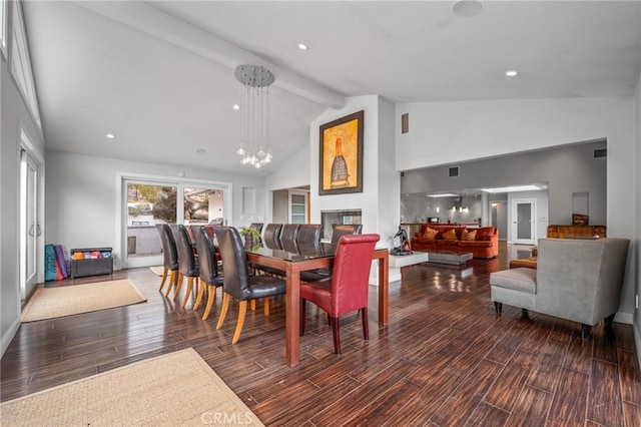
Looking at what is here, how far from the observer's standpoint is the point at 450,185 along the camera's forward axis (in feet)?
24.8

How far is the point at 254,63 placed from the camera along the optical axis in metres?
3.77

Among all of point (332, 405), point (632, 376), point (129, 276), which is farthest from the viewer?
point (129, 276)

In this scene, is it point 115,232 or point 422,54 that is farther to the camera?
point 115,232

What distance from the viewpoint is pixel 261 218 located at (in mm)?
8555

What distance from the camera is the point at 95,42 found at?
339cm

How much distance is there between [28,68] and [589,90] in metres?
6.61

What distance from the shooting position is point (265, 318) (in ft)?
10.4

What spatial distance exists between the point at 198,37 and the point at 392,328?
12.7 ft

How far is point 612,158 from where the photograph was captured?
309cm

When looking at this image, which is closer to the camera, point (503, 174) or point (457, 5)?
point (457, 5)

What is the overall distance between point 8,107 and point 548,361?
5.02 metres

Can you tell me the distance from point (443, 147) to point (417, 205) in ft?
26.6

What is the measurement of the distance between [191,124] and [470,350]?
567 cm

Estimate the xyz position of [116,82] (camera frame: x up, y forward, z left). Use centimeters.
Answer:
(191, 411, 297)

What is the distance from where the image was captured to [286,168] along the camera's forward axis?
25.8 feet

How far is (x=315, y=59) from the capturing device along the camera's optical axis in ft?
11.8

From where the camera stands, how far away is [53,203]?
5496 mm

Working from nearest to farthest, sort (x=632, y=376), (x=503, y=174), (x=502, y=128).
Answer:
(x=632, y=376) → (x=502, y=128) → (x=503, y=174)

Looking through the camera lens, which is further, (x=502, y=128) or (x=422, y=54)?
(x=502, y=128)

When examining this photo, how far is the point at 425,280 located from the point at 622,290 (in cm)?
250

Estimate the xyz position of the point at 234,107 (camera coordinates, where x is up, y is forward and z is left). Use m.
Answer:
(1.94, 5.17, 1.57)

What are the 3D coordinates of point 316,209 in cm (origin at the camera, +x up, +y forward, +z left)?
(8, 617, 8)
